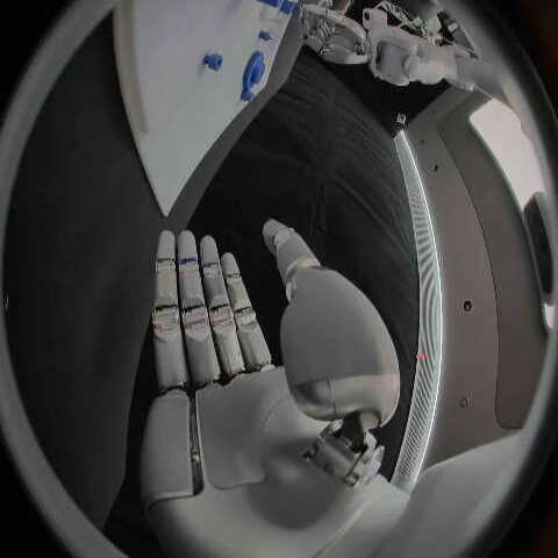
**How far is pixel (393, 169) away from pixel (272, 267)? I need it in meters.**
Roughly 2.744 meters in a straight line.

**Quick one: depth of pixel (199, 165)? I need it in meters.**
Roughly 0.242 meters from the viewpoint.

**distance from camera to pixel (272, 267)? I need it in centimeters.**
Roughly 74.6 centimeters from the viewpoint.

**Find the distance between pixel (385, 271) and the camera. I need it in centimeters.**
Somewhere near 119.8 centimeters.

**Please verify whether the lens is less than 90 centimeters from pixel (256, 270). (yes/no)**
yes

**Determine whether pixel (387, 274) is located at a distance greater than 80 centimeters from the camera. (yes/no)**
yes

